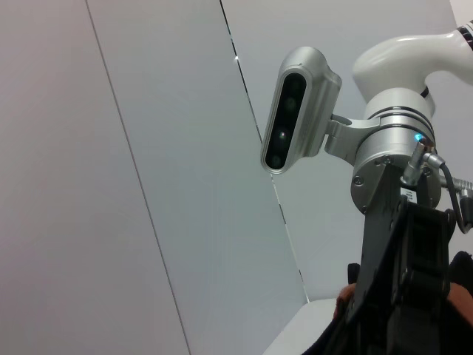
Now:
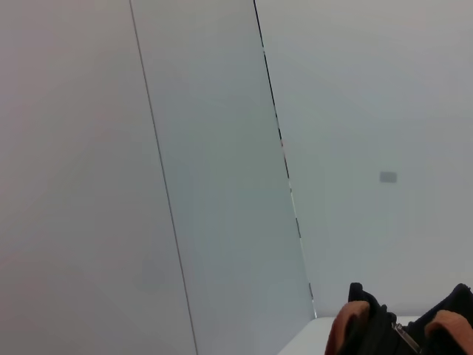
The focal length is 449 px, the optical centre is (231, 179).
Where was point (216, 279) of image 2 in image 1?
[203, 276]
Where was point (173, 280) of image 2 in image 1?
[158, 281]
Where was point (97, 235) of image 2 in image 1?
[74, 244]
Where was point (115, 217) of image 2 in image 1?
[91, 223]
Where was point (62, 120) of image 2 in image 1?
[24, 129]
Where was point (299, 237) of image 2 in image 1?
[285, 223]
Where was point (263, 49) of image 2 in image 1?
[231, 38]
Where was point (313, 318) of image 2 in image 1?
[306, 302]
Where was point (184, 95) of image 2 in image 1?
[152, 92]
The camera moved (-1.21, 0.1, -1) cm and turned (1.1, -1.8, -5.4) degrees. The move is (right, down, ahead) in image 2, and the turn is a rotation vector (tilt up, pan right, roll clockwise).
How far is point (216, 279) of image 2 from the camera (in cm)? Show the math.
In image 1: (203, 276)
Lens distortion: small
Corrected for the turn = (203, 276) rotated by (-1.1, 1.8, 5.4) degrees = (208, 282)
Parallax in x = 208 − 216 = -8 px, too small to triangulate
Depth ≈ 67.2 cm
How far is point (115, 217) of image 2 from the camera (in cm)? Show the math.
In image 1: (91, 223)
Lens distortion: small
Corrected for the turn = (91, 223) rotated by (-1.1, 1.8, 5.4) degrees = (102, 219)
Parallax in x = 102 − 115 = -13 px
Pixels from centre = 102 − 231 = -129 px
Depth = (focal length × move right − pixels from centre × move ahead) / parallax = (449 × (-1.21) − (-129) × (-1)) / (-13) = (-543.29 − 129) / (-13) = -672.29 / (-13) = 51.7 cm
